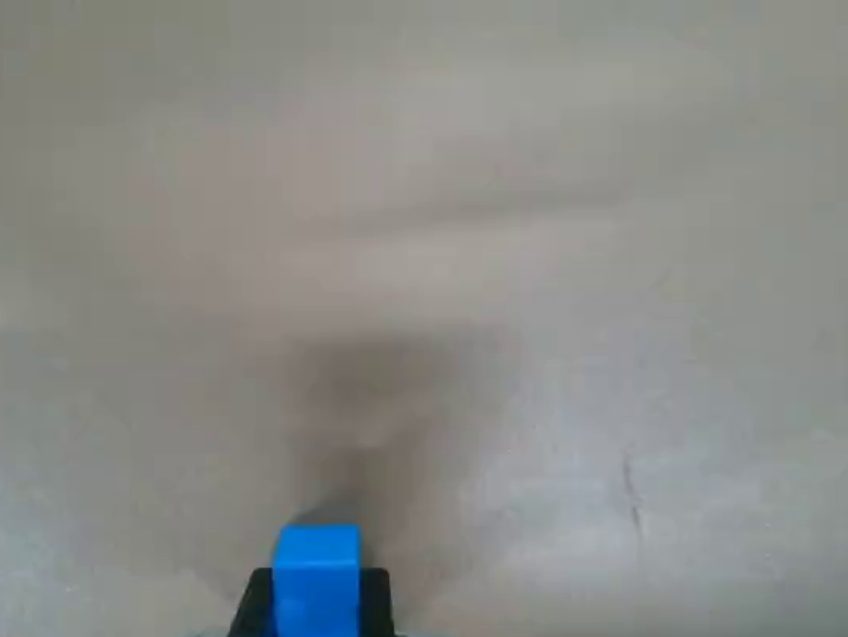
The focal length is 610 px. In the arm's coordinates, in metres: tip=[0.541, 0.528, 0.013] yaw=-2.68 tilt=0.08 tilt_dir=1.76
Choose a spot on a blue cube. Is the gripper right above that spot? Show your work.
Blue cube: at (317, 606)
Where the gripper would land: (324, 594)
Offset right in the image ≈ 0.000 m
Offset up in the image ≈ 0.009 m
Image right, in the arm's axes = (cos(yaw), sin(yaw)) = (cos(-2.68), sin(-2.68)) = (-0.895, -0.445)
Image up, in the arm's axes = (-sin(yaw), cos(yaw)) = (0.445, -0.895)
Move = offset right × image right + offset up × image up = 0.000 × (-0.895, -0.445) + 0.009 × (0.445, -0.895) = (0.004, -0.008) m
Goal = tip + move = (0.541, 0.528) + (0.004, -0.008) = (0.545, 0.520) m
Distance to move = √(0.004² + (-0.008)²) = 0.009 m
Lined up (within 0.02 m)? 0.009 < 0.02, so yes
